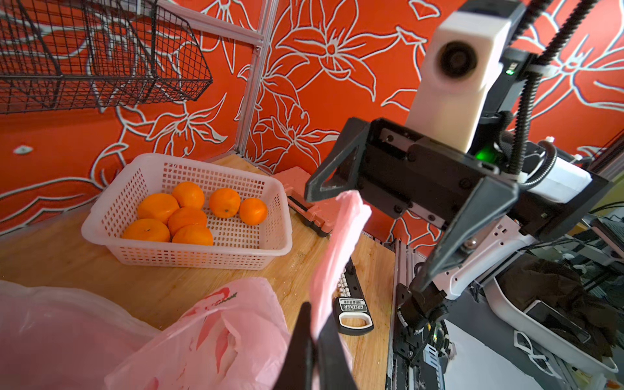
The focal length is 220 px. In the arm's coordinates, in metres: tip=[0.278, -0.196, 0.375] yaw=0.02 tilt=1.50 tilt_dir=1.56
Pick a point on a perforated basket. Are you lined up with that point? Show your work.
Perforated basket: at (202, 256)
Where the gripper would land, going straight down: (316, 312)
Gap right in the image: about -0.129 m
Gap up in the image: about 0.244 m
Image right, in the arm's axes = (cos(yaw), sin(yaw)) = (cos(0.02), sin(0.02)) = (1.000, 0.020)
Image up, in the arm's axes = (-sin(yaw), cos(yaw)) = (-0.020, 1.000)
Move = gap right * image right + gap up * image up = -0.129 * (1.000, 0.020) + 0.244 * (-0.020, 1.000) = (-0.134, 0.241) m
Goal = tip + move = (0.278, -0.196) + (-0.134, 0.241) = (0.144, 0.045) m
Length of the move = sqrt((-0.134)^2 + 0.241^2) = 0.276 m
Lined up (within 0.02 m)? 0.276 >= 0.02, so no
